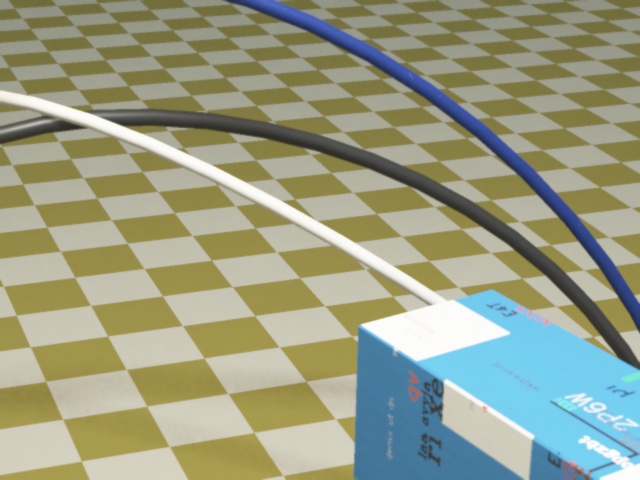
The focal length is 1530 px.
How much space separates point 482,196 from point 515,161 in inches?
22.47

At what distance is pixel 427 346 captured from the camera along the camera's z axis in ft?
1.781

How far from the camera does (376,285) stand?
42.30 inches

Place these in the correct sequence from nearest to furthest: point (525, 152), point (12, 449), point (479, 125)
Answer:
point (479, 125), point (12, 449), point (525, 152)

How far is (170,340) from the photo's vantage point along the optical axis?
0.987 m

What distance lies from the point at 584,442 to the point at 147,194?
2.597 feet

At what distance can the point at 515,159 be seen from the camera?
0.676 m

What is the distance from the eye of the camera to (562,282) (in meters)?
0.754

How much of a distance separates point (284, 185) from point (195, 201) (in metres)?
0.081

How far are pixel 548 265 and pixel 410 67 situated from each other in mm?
869

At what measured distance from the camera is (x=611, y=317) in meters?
1.032

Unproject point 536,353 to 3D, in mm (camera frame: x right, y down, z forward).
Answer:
(76, 40, 539)

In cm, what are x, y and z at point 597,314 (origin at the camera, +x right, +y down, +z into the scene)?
(13.7, 3.7, 75.8)

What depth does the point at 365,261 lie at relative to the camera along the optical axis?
2.167 feet

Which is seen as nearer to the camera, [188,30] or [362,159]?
[362,159]

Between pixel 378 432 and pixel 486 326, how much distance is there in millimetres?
55

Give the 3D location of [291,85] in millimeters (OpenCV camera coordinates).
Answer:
(-28, -154, 1529)

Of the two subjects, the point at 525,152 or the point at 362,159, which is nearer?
the point at 362,159

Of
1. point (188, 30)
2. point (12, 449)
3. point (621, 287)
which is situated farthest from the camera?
point (188, 30)

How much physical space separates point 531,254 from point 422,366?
234mm

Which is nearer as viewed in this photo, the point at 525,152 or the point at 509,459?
the point at 509,459

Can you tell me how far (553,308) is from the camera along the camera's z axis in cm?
104.4

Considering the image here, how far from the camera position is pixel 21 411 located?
896mm
